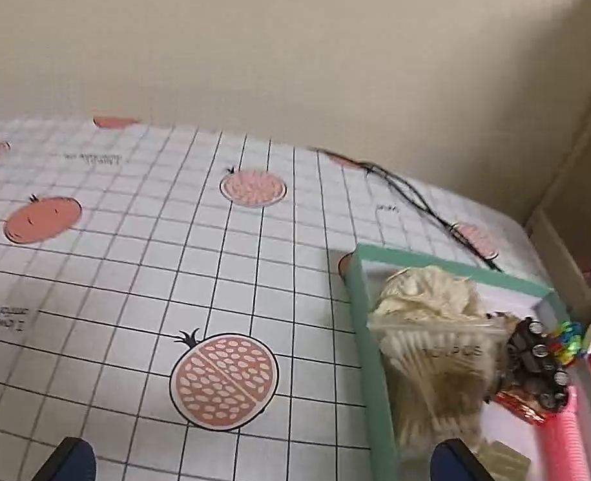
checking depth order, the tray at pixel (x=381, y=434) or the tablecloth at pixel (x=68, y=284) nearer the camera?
The tray is in front.
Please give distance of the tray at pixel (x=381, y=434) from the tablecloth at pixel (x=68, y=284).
About 22.8 cm apart.
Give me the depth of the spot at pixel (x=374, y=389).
The spot at pixel (x=374, y=389) sits about 22.4 cm away.
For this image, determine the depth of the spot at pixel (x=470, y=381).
The depth is 20.1 cm.
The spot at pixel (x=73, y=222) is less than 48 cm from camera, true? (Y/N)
Y.
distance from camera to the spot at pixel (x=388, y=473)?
Roughly 17.9 cm from the viewpoint.
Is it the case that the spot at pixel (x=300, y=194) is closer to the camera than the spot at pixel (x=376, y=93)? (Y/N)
Y.
